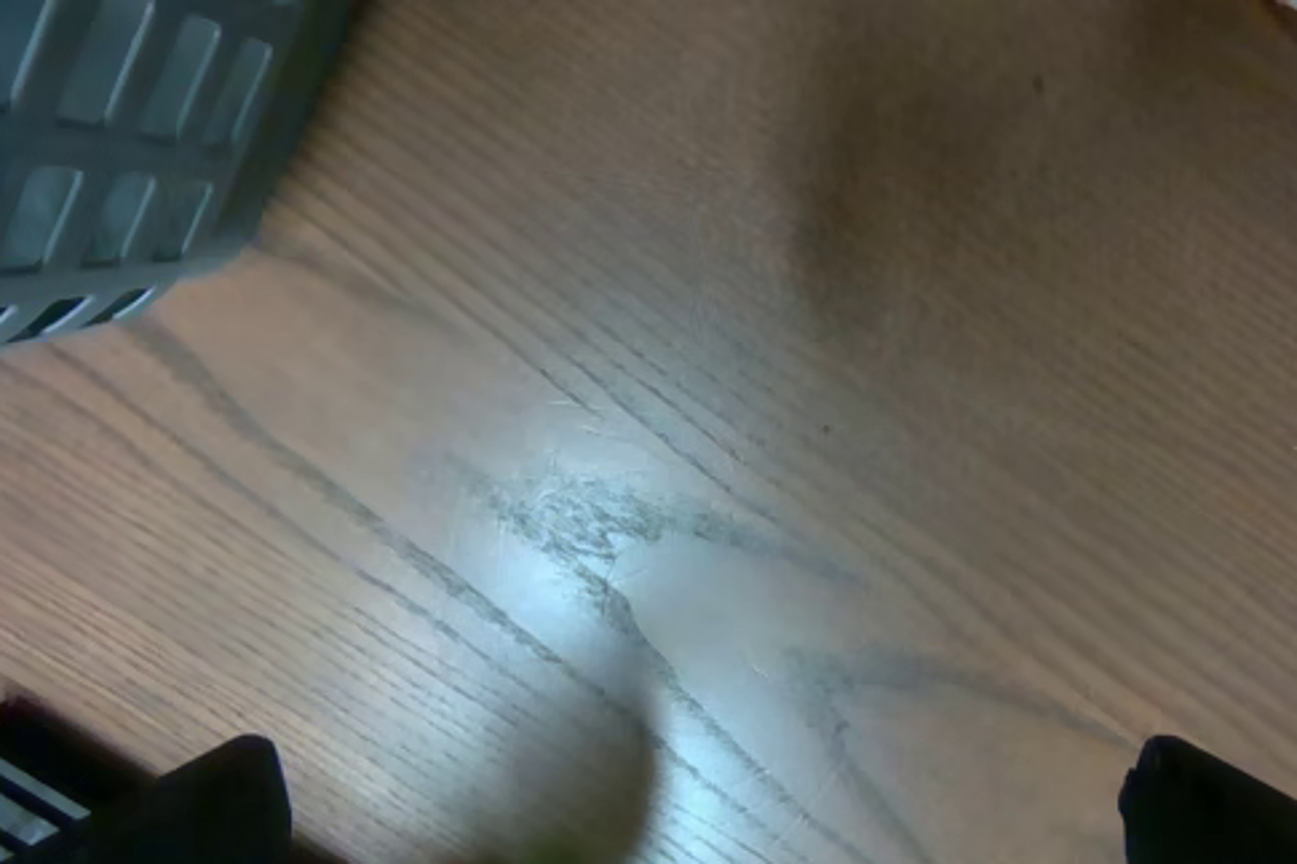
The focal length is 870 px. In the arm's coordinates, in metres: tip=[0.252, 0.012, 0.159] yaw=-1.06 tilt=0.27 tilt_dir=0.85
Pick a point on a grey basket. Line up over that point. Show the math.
Grey basket: at (68, 129)
Going straight down, the gripper lands at: (745, 485)
Gap right in the image ≈ -0.122 m
Gap up in the image ≈ 0.082 m
Image right, in the arm's axes = (cos(yaw), sin(yaw)) = (cos(-1.06), sin(-1.06)) = (0.489, -0.872)
Image up, in the arm's axes = (-sin(yaw), cos(yaw)) = (0.872, 0.489)
Move = gap right * image right + gap up * image up = -0.122 * (0.489, -0.872) + 0.082 * (0.872, 0.489) = (0.012, 0.146) m
Goal = tip + move = (0.252, 0.012) + (0.012, 0.146) = (0.264, 0.158) m
Distance to move = sqrt(0.012^2 + 0.146^2) = 0.146 m
Lined up to begin with (within 0.02 m)? 0.146 >= 0.02, so no
